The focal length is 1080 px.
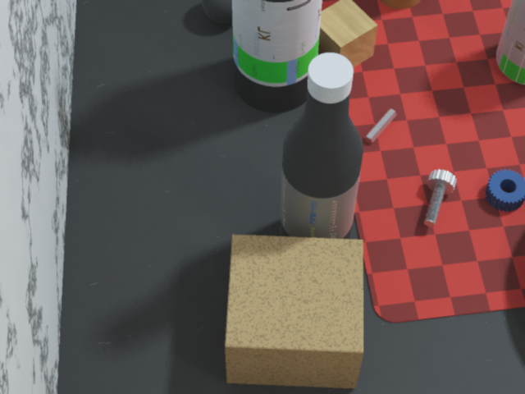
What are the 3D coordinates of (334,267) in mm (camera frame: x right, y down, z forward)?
(55, 54, 827)

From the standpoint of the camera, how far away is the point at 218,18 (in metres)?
1.025

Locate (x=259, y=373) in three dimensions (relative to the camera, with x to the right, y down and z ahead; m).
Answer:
(-0.002, 0.136, 0.833)

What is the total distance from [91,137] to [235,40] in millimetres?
159

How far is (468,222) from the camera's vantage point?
93.1 centimetres

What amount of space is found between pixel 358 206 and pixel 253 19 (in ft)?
0.608

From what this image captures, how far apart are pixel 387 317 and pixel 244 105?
24.5cm

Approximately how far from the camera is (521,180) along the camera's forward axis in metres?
0.935

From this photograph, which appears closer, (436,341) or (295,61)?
(436,341)

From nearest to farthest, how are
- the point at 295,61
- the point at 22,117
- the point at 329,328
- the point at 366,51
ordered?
the point at 22,117
the point at 329,328
the point at 295,61
the point at 366,51

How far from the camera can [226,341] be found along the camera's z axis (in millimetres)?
794

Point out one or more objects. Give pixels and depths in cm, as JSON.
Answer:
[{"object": "bottle", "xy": [321, 157], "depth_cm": 77.5}, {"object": "cube", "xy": [347, 32], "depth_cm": 98.3}]

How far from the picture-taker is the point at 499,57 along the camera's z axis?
1006 mm

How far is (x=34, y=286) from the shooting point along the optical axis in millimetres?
772

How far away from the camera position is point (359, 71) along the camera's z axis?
1.015m

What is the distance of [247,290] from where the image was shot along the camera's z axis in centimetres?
81.7

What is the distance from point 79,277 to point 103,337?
2.34 inches

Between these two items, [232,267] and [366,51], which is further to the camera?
[366,51]
